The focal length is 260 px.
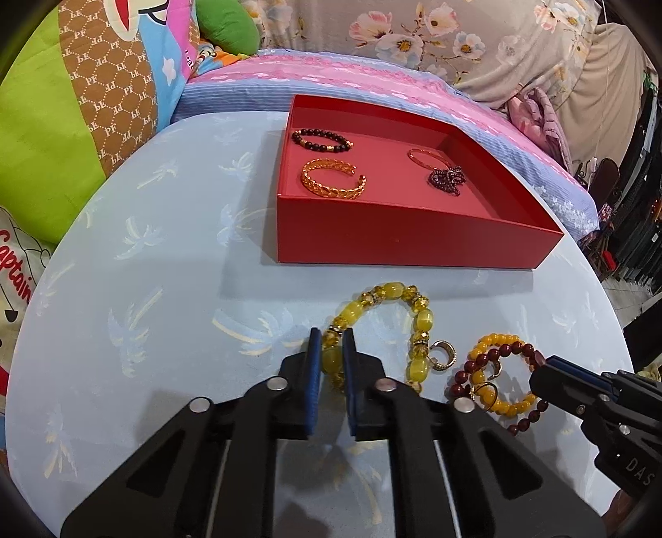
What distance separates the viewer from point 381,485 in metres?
0.083

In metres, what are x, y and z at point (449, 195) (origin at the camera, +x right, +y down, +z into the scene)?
(0.126, -0.078, 0.244)

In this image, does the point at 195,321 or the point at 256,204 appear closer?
the point at 195,321

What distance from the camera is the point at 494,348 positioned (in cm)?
13.4

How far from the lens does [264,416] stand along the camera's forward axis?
62 millimetres

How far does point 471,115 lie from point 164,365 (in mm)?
808

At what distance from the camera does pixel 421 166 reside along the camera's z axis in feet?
0.916

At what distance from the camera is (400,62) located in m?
0.863

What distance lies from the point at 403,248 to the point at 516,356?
11.2 centimetres

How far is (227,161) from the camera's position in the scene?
225mm

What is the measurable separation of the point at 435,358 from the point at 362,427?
0.259 ft

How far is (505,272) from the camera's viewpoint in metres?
0.184

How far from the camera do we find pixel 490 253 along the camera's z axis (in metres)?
0.163

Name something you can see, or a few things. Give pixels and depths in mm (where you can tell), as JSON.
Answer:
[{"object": "red tray", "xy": [406, 244], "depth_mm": 146}, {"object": "yellow bead bracelet", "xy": [389, 315]}, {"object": "black bead bracelet", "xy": [322, 140]}, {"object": "gold leaf cuff", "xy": [333, 185], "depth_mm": 214}, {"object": "dark red bead bracelet", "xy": [497, 364]}, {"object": "thin gold bangle", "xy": [426, 156]}]

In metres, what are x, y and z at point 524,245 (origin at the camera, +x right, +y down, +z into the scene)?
(0.154, -0.019, 0.159)

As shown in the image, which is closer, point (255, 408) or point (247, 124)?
point (255, 408)

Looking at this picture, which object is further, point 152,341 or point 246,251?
point 246,251

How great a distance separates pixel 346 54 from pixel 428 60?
38.8 centimetres
